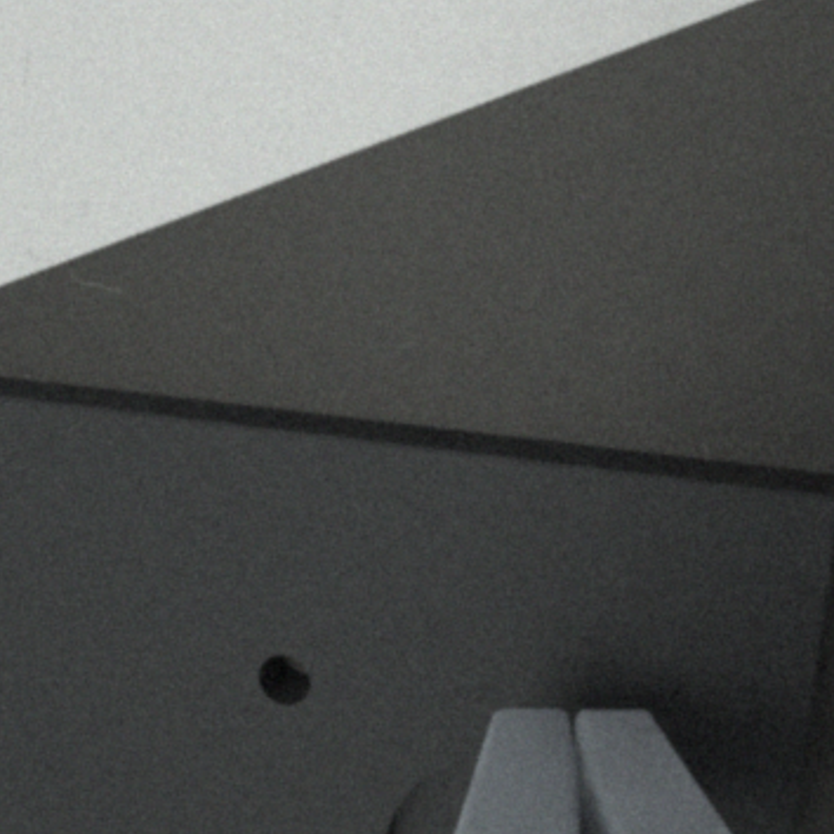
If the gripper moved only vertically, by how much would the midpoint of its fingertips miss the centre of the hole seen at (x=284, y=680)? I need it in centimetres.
around 4 centimetres

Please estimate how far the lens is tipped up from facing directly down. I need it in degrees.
around 21°

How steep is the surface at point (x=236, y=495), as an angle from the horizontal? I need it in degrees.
around 0°

